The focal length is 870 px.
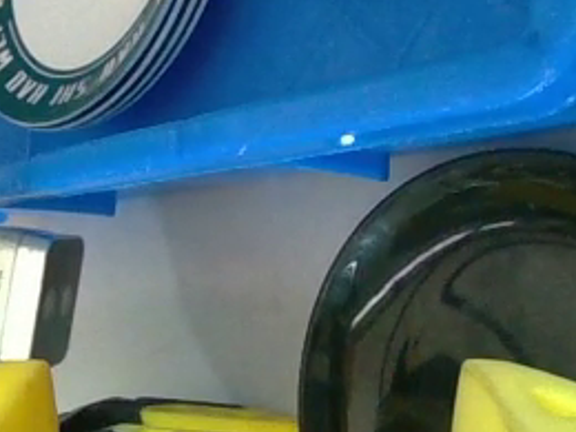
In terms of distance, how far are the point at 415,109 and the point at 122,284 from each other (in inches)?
9.85

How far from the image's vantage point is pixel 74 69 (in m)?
0.37

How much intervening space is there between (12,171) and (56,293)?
42 millimetres

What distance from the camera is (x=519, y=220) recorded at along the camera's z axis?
0.24 m

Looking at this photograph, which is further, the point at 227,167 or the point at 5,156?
the point at 5,156

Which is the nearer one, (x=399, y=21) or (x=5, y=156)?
(x=399, y=21)

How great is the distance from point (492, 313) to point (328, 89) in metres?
0.10

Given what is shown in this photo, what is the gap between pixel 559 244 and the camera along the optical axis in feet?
0.79

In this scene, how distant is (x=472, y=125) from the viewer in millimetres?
170

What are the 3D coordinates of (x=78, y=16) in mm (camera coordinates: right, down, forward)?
(-94, -89, 378)

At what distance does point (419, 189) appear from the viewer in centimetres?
26.2

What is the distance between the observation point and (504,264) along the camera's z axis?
25.3 cm

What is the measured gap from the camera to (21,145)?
444 mm

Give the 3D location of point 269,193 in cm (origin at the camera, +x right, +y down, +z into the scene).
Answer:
(-0.7, -0.9, 33.2)

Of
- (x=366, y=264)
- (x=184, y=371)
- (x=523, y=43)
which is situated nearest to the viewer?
(x=523, y=43)

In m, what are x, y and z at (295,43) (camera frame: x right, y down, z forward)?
(0.003, -0.064, 0.320)

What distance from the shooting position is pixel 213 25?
1.161 ft

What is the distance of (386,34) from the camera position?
290 millimetres

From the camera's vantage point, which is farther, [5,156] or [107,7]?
[5,156]

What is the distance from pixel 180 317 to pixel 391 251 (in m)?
0.12

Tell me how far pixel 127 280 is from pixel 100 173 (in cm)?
15.6

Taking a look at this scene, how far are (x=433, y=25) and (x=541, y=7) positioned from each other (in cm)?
13.1

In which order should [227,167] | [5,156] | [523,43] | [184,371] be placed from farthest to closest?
[5,156] → [184,371] → [227,167] → [523,43]
